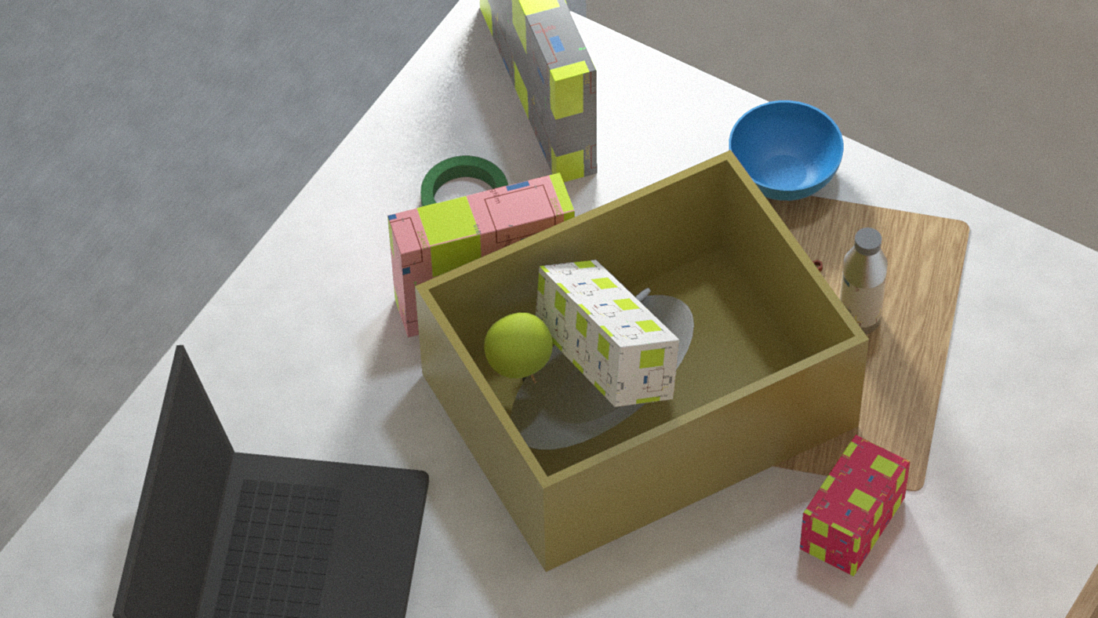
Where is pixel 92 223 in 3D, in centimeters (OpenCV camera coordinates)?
(-71.3, -13.3, 493.3)

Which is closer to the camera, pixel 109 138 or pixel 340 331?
pixel 340 331

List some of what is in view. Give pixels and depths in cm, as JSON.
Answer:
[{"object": "bottle", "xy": [864, 279], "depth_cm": 355.2}]

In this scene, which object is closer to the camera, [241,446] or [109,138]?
[241,446]

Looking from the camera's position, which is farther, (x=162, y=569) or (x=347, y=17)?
(x=347, y=17)

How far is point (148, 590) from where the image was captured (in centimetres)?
327.3

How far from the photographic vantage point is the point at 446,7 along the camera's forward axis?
5184 mm

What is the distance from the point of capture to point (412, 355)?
11.922 ft

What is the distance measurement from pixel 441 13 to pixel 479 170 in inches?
56.96

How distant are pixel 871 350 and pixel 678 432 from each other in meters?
0.352

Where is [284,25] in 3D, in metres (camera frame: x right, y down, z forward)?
(-0.432, -0.463, 5.166)

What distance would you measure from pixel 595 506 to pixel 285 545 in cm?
34.9

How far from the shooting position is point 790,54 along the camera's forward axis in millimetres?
4202

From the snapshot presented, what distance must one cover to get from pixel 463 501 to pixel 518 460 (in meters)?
0.166

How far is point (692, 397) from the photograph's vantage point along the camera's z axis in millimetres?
3588

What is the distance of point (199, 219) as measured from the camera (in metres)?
4.934

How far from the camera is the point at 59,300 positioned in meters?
4.847

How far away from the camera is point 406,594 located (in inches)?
135.22
